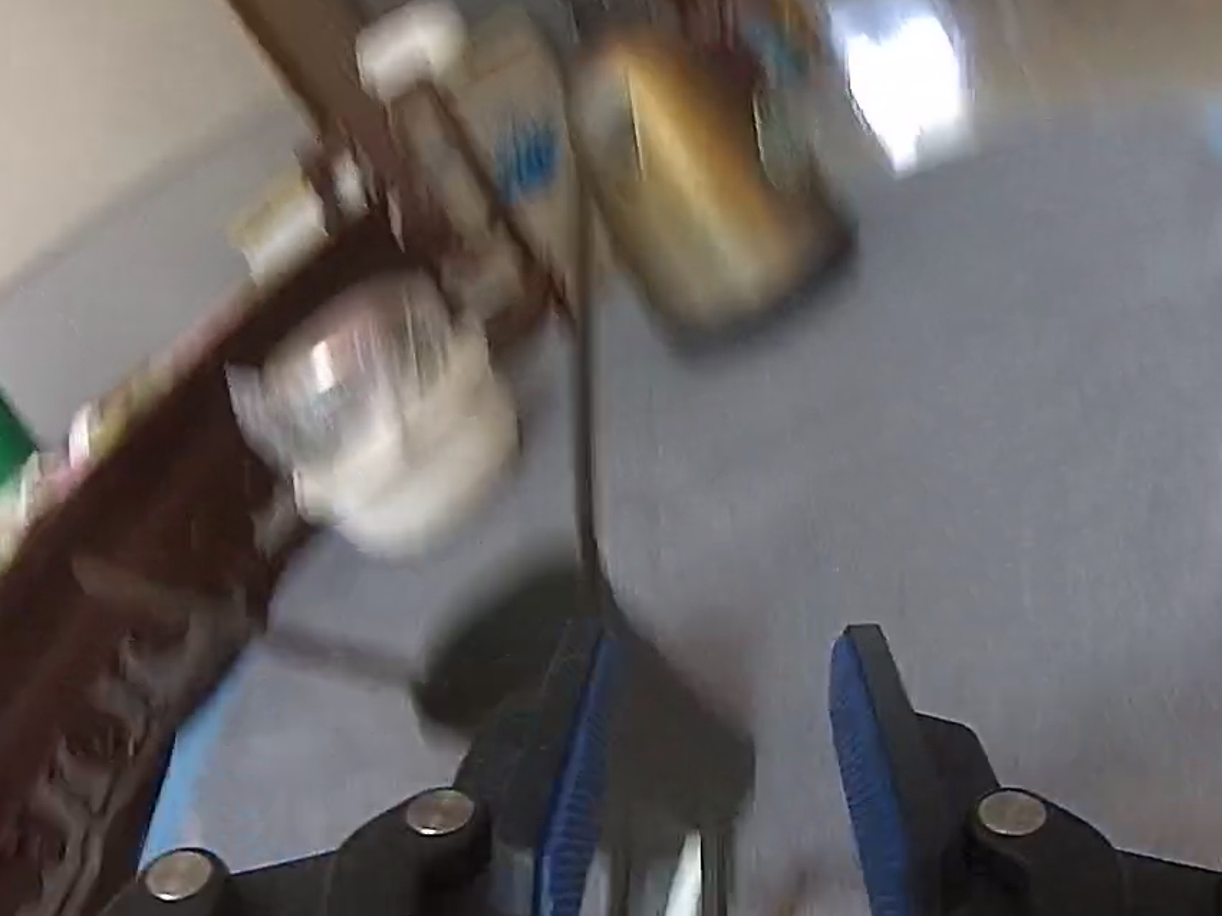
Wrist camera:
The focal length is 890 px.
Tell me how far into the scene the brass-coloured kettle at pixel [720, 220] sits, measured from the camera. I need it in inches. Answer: 21.1 inches
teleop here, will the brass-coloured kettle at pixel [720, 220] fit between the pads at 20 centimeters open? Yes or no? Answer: Yes
